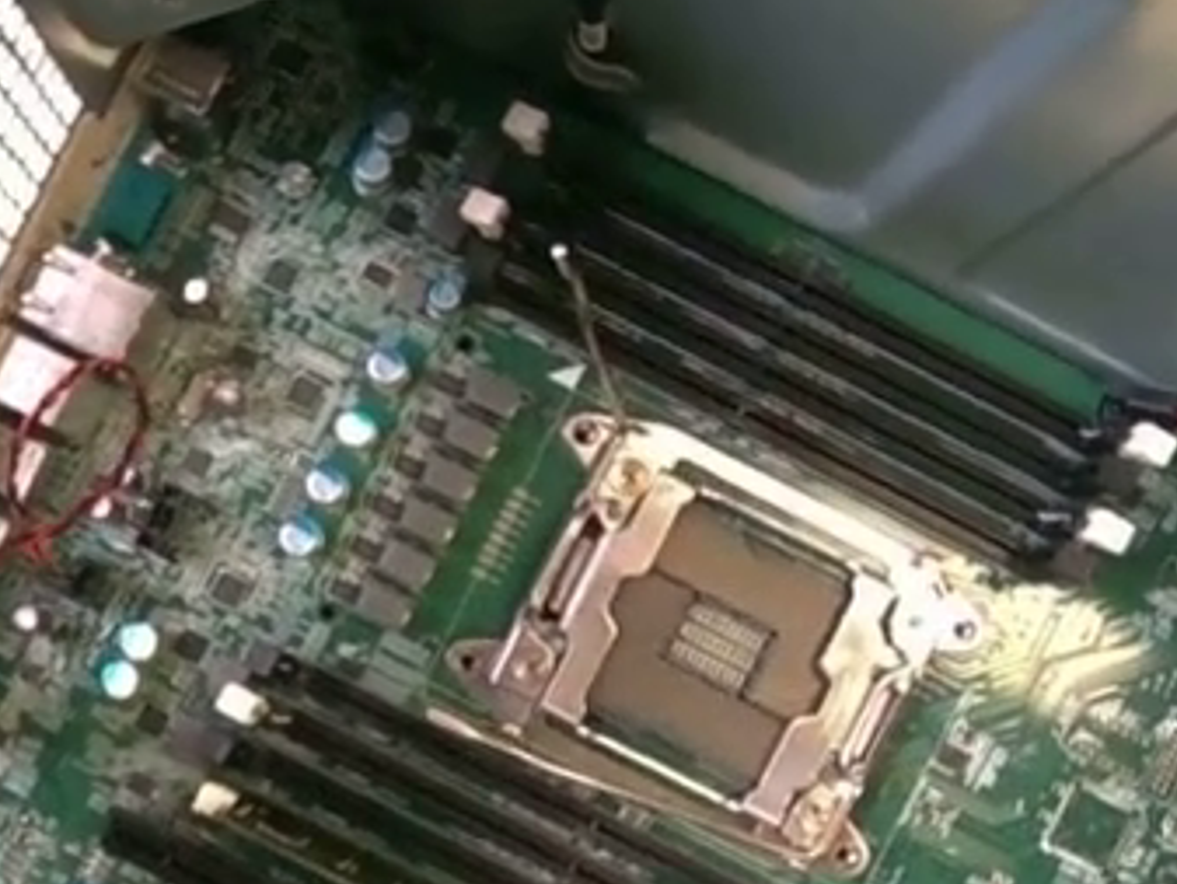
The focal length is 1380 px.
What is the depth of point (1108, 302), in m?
0.271
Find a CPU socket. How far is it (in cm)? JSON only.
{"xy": [721, 641], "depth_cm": 30.0}
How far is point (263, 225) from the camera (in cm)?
30.4
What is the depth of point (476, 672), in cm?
30.1
